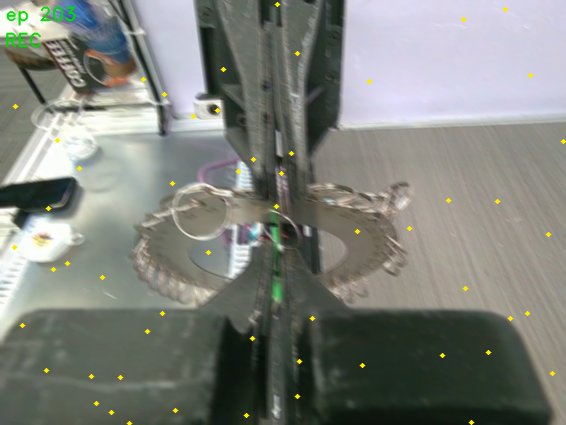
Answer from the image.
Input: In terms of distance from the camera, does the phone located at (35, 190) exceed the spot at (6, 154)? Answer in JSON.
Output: {"estimate": false}
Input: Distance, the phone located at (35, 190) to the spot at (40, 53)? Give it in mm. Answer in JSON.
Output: {"estimate_mm": 824}
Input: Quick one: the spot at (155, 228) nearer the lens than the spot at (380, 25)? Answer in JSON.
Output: {"estimate": true}
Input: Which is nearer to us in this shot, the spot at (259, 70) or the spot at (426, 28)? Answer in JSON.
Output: {"estimate": "spot at (259, 70)"}
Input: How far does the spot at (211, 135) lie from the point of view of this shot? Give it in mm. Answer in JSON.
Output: {"estimate_mm": 721}
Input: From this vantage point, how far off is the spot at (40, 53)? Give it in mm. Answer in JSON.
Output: {"estimate_mm": 1164}
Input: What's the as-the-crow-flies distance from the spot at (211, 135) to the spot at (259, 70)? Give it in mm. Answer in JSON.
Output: {"estimate_mm": 623}
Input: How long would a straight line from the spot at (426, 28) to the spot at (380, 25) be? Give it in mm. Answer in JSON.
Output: {"estimate_mm": 89}
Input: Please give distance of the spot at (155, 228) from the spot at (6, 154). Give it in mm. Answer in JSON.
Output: {"estimate_mm": 2249}
